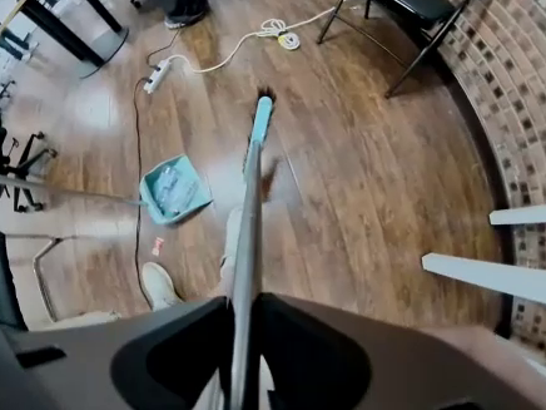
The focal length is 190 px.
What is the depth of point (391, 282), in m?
0.609
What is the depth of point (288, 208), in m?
0.704
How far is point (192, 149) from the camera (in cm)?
79.6
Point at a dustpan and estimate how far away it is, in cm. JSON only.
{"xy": [192, 196], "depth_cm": 76.8}
